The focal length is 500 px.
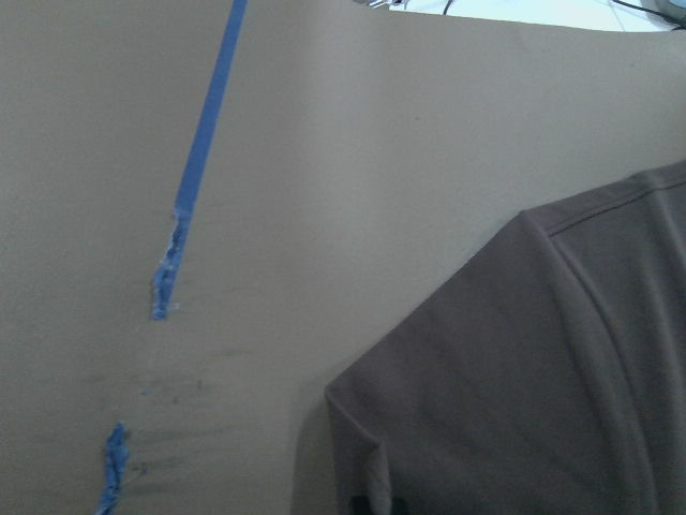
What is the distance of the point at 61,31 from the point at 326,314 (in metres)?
0.263

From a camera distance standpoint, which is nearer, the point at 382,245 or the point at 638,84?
the point at 382,245

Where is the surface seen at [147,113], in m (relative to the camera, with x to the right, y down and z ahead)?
(-0.111, -0.084, 0.283)

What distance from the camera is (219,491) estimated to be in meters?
0.178

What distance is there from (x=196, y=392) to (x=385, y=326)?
83 mm

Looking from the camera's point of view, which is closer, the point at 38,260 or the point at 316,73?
the point at 38,260

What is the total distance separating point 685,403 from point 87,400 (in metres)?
0.244

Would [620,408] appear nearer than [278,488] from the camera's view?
No

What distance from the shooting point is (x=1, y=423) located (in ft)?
0.606

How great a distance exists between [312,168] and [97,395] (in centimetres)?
14.9

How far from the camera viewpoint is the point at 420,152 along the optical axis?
0.283 m

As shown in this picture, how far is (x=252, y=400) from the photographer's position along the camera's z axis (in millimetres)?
197

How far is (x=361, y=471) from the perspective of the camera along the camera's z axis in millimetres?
184

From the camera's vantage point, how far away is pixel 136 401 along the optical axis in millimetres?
193

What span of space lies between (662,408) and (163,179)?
0.253 meters

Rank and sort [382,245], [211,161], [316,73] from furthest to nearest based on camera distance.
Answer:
1. [316,73]
2. [211,161]
3. [382,245]

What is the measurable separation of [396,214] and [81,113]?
0.606 feet

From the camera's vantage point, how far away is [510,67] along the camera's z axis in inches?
13.25

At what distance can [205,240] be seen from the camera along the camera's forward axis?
237 mm

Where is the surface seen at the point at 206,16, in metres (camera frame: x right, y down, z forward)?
(-0.094, -0.167, 0.341)

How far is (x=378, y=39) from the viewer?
1.120 feet

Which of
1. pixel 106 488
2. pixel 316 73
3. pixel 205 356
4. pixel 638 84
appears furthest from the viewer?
pixel 638 84

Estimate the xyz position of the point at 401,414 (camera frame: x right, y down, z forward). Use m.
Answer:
(0.023, 0.061, 0.198)
